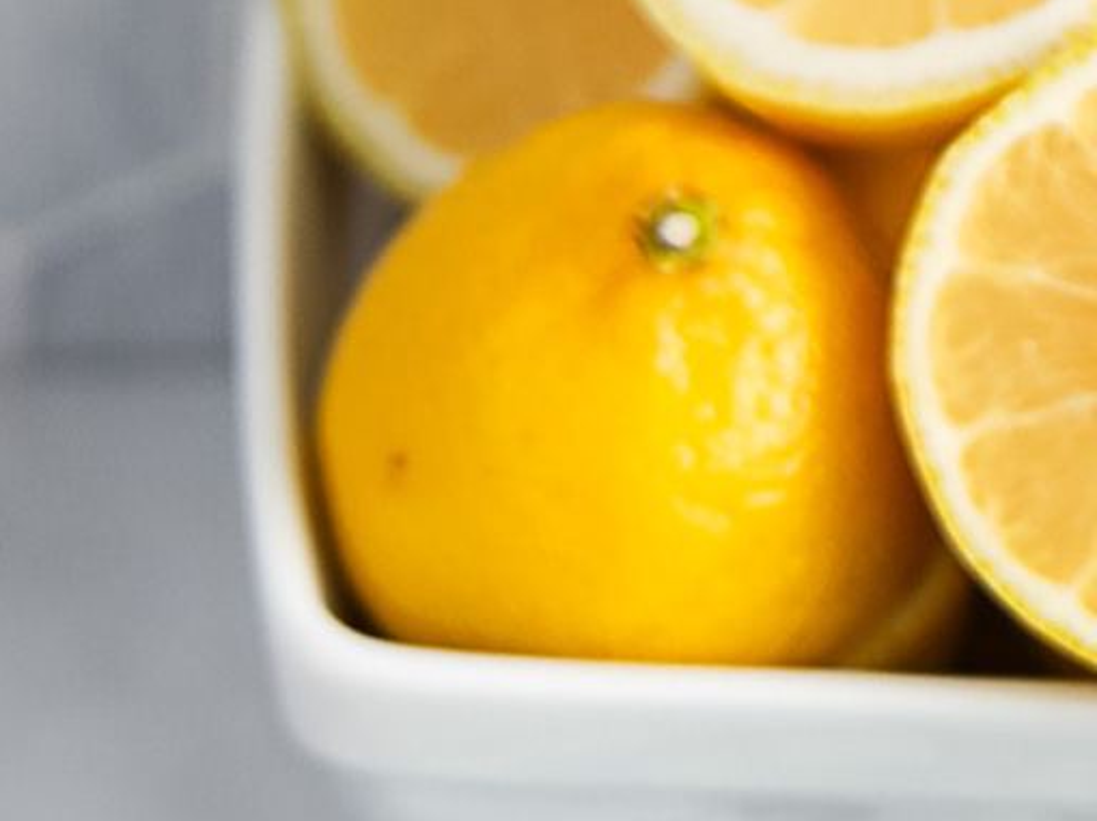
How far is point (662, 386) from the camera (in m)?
0.786
